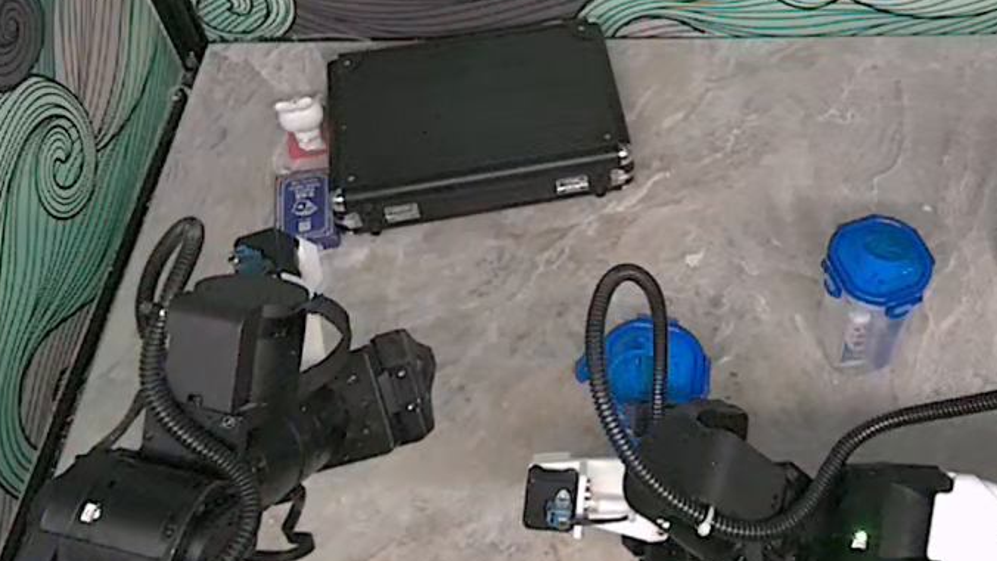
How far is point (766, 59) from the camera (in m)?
1.227
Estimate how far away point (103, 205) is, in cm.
109.8
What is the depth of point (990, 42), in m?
1.248
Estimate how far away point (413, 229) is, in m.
1.063
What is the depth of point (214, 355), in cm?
51.2
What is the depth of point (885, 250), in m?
0.890
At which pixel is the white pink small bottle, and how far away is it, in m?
(298, 161), 1.124 m
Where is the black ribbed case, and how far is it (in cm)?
(536, 117), 106.6 cm
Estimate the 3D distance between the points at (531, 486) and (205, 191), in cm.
63.0
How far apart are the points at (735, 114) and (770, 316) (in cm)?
25.0
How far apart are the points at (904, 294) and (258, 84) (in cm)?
75.5
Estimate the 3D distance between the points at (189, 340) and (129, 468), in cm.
6.2
